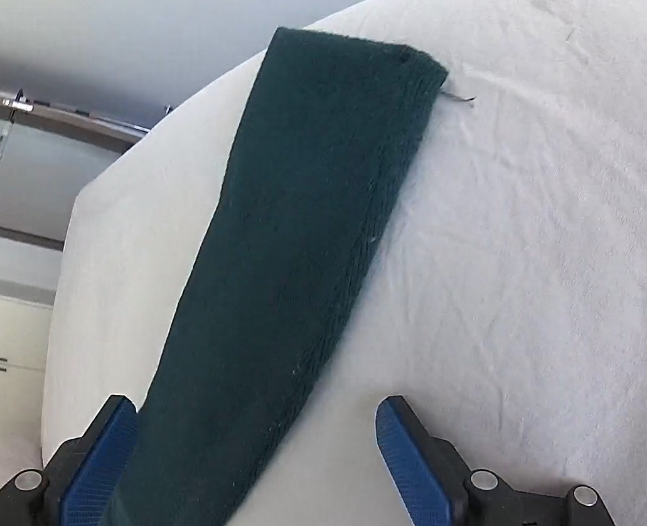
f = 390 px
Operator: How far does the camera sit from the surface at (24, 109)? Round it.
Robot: 142 cm
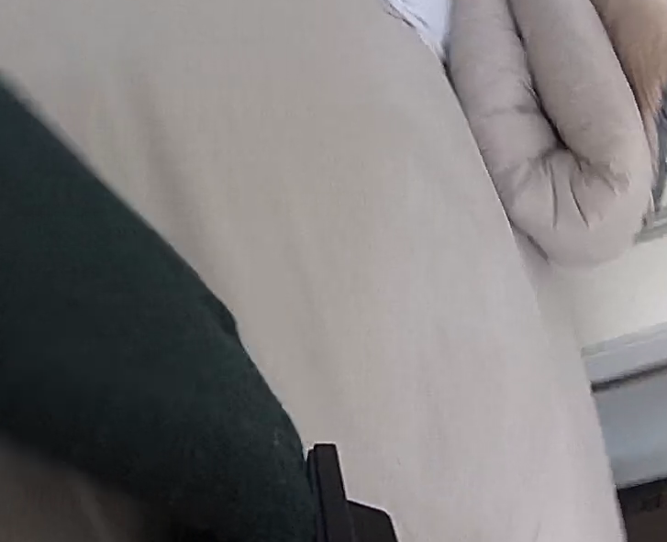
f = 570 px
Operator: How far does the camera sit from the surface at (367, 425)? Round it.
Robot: 26 cm
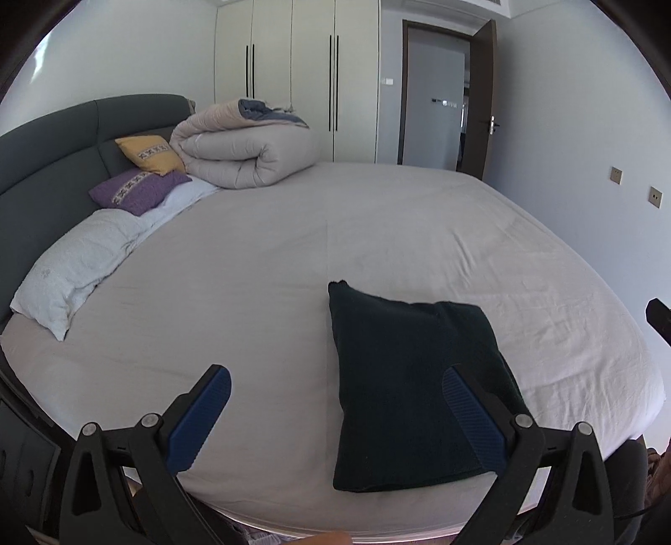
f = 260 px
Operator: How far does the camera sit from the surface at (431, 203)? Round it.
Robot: 90 cm
